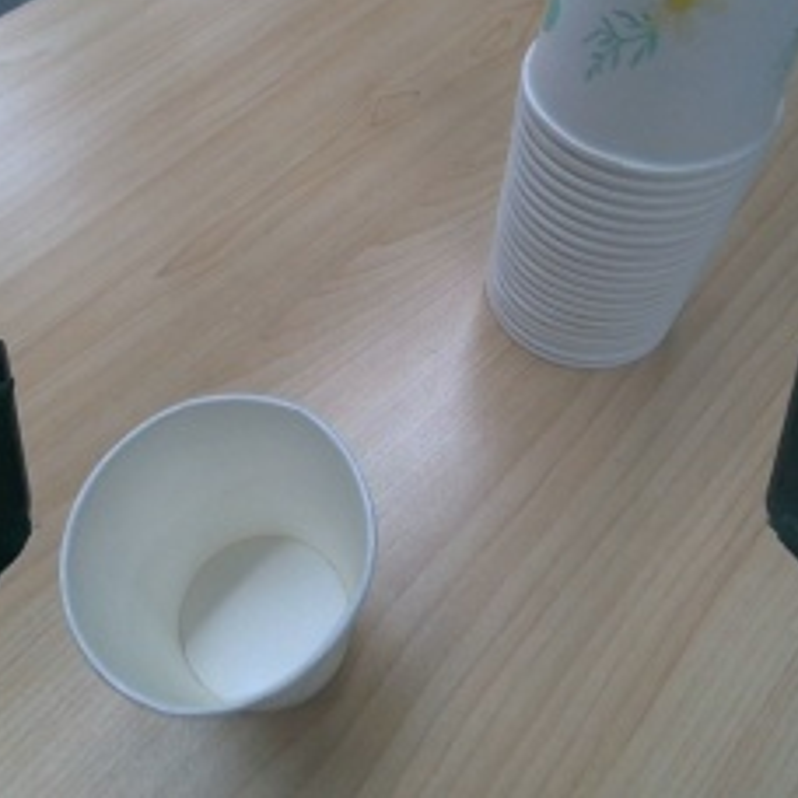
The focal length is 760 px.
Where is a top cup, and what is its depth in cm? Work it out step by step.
Pixel: (666, 47)
Edge pixels: (530, 61), (792, 61)
Span in pixels = 792 - 530 = 262 px
True span ~ 6.4 cm
Distance from the camera = focal length * true span / span in pixels = 760 * 6.4 / 262 = 18.6 cm
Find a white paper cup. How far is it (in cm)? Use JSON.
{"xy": [218, 544], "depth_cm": 24.6}
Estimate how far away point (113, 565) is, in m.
0.192
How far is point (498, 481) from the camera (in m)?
0.258
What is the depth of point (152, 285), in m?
0.307
